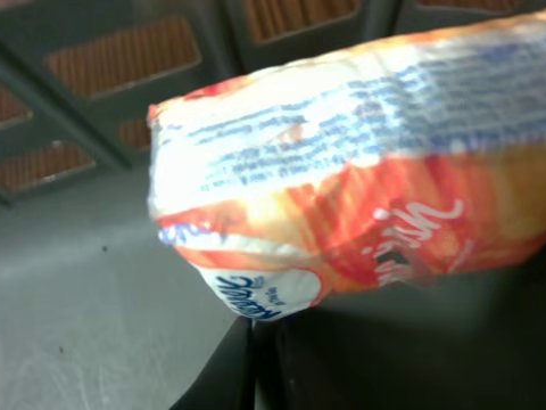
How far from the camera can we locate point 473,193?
5.3cm

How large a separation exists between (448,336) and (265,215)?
76 millimetres

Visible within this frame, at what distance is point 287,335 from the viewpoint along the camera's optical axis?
0.264 ft

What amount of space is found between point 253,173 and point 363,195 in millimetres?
16

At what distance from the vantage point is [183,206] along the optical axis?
0.174 ft

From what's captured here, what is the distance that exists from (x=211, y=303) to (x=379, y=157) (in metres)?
0.070

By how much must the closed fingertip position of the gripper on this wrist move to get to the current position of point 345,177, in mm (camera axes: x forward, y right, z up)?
(-43, 14, 38)

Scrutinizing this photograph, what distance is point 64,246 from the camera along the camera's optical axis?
0.112 m

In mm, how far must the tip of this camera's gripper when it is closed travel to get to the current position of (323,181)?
58

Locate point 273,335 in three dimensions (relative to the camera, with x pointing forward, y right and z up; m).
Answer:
(0.090, 0.000, -0.032)

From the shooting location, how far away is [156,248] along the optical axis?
0.355ft

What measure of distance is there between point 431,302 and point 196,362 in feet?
0.218

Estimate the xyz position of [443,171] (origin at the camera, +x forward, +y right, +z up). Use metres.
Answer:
(0.051, 0.023, 0.005)

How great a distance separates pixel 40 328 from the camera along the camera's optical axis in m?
0.107

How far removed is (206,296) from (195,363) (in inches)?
0.71

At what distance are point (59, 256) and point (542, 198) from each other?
12.0cm

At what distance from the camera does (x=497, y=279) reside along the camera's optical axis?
4.00 inches

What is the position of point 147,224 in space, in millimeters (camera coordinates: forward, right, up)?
(110, -38, -6)

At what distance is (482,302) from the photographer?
101mm

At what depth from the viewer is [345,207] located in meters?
0.053
